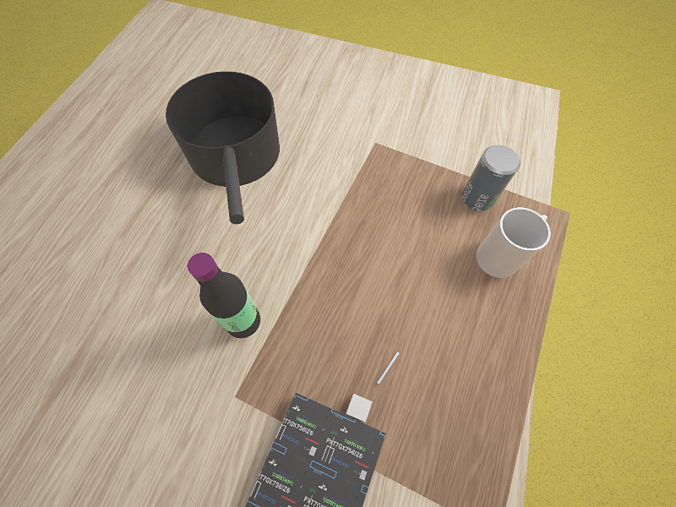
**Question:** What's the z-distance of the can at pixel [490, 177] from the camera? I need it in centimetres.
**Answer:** About 65.2 centimeters.

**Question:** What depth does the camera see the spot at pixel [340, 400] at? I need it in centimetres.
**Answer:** Roughly 58.3 centimeters.

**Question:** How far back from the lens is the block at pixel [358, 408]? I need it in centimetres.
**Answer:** It's 55.0 centimeters away.

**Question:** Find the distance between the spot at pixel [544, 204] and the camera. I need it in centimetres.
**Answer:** Around 75.2 centimeters.

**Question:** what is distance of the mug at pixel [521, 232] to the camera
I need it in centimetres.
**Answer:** That's 66.0 centimeters.

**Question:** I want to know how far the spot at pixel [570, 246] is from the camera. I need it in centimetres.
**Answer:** The camera is 150.0 centimeters from the spot at pixel [570, 246].

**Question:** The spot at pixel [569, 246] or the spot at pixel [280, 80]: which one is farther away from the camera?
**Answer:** The spot at pixel [569, 246] is the farther one.

